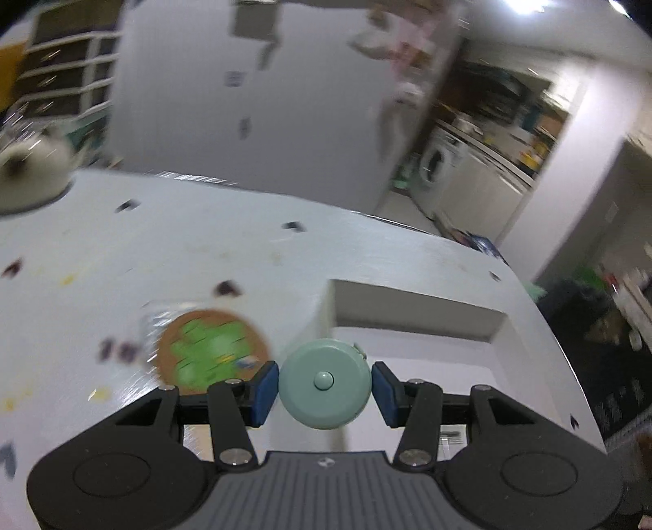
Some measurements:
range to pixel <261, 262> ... 36.0 cm
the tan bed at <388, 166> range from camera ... Can't see any tan bed
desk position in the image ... <203, 244>
